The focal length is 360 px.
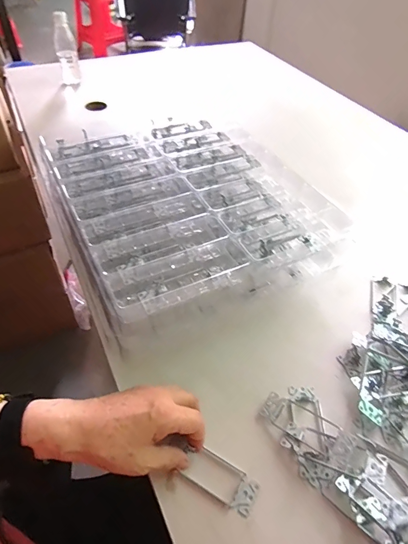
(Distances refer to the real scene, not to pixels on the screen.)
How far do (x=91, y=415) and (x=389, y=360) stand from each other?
0.38 m

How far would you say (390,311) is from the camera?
0.54 metres

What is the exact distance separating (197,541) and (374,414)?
0.23m

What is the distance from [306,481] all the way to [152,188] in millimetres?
434

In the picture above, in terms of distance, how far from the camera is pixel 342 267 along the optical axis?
580 millimetres

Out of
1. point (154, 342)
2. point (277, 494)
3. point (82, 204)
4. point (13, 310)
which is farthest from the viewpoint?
point (13, 310)

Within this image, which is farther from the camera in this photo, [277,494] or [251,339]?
[251,339]

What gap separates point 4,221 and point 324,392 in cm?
93.2

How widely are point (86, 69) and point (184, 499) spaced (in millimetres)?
1158

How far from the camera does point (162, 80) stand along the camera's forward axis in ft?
4.17

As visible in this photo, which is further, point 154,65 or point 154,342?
point 154,65

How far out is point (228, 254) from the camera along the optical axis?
18.73 inches

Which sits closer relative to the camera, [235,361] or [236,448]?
[236,448]

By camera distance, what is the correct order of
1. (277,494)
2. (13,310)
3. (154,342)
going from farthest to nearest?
(13,310), (154,342), (277,494)

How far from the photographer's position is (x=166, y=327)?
45.7 centimetres

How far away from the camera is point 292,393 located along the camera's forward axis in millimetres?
459

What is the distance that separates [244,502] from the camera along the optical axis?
1.235 feet

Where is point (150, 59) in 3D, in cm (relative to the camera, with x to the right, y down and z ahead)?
(-18.4, -73.4, 126.0)

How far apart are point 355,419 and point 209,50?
1324 mm

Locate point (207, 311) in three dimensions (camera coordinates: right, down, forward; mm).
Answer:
(5, 51, 473)

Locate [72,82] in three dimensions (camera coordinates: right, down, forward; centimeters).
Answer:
(-38.0, -54.9, 105.5)

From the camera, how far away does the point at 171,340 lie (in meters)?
0.46

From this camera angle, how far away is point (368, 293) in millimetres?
565
